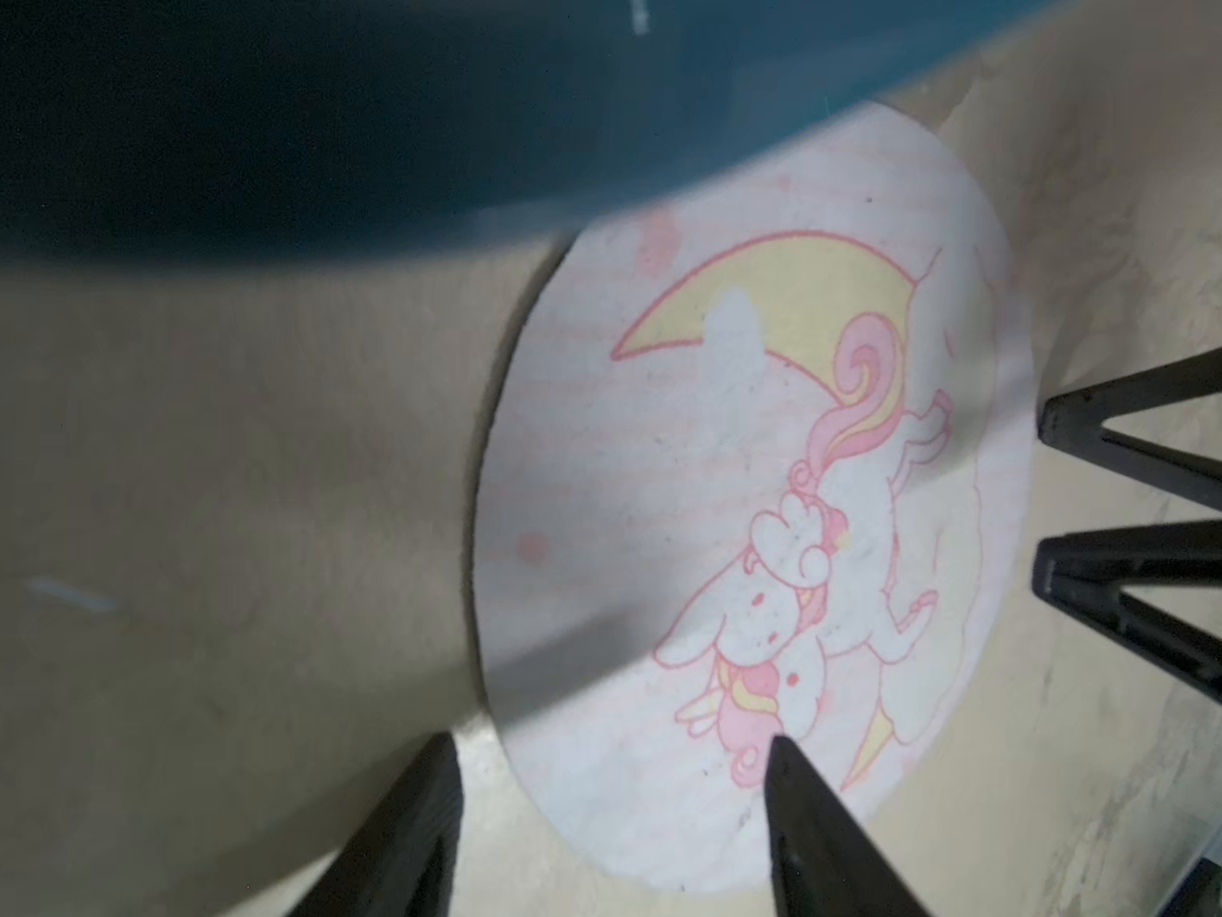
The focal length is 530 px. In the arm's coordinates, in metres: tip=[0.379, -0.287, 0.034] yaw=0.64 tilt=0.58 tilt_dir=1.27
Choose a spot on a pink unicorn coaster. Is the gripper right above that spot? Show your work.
Pink unicorn coaster: at (758, 468)
Spot straight below the gripper: (600, 719)
Error right in the picture ≈ 0.037 m
Error up in the picture ≈ 0.046 m
Picture right, in the arm's axes = (cos(yaw), sin(yaw)) = (cos(0.64), sin(0.64)) = (0.802, 0.597)
Picture up, in the arm's axes = (-sin(yaw), cos(yaw)) = (-0.597, 0.802)
Move = error right · picture right + error up · picture up = 0.037 · (0.802, 0.597) + 0.046 · (-0.597, 0.802) = (0.002, 0.059) m
Target = tip + move = (0.379, -0.287) + (0.002, 0.059) = (0.381, -0.228) m
Distance to move = √(0.002² + 0.059²) = 0.059 m
Lined up (within 0.02 m)? 0.059 ≥ 0.02, so no
